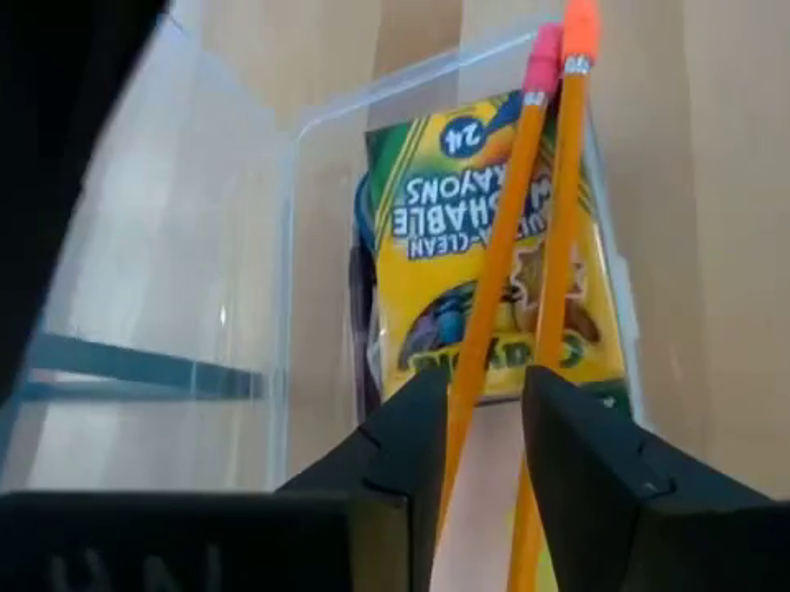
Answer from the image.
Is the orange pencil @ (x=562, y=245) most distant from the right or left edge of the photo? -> left
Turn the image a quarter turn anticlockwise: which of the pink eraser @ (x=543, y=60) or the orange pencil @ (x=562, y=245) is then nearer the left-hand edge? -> the pink eraser
